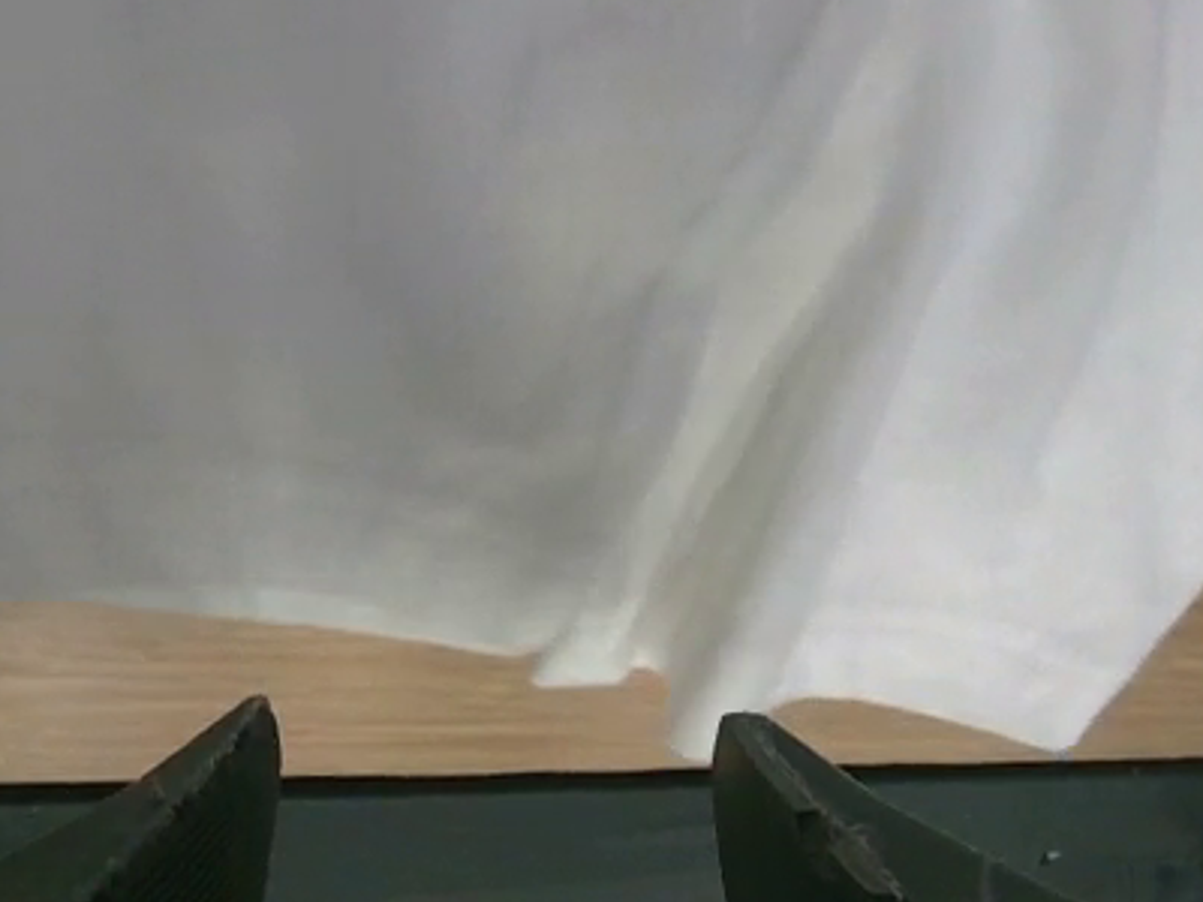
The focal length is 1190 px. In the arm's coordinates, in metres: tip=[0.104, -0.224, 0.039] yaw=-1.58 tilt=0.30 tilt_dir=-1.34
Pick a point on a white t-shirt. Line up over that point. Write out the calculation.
White t-shirt: at (762, 278)
Spot straight below the gripper: (454, 597)
Offset right in the image ≈ 0.041 m
Offset up in the image ≈ 0.043 m
Image right, in the arm's axes = (cos(yaw), sin(yaw)) = (cos(-1.58), sin(-1.58)) = (-0.009, -1.000)
Image up, in the arm's axes = (-sin(yaw), cos(yaw)) = (1.000, -0.009)
Move = offset right * image right + offset up * image up = 0.041 * (-0.009, -1.000) + 0.043 * (1.000, -0.009) = (0.043, -0.041) m
New position = tip + move = (0.104, -0.224) + (0.043, -0.041) = (0.147, -0.265) m
Distance to move = sqrt(0.043^2 + (-0.041)^2) = 0.059 m
Lined up already (within 0.02 m)? 0.059 >= 0.02, so no
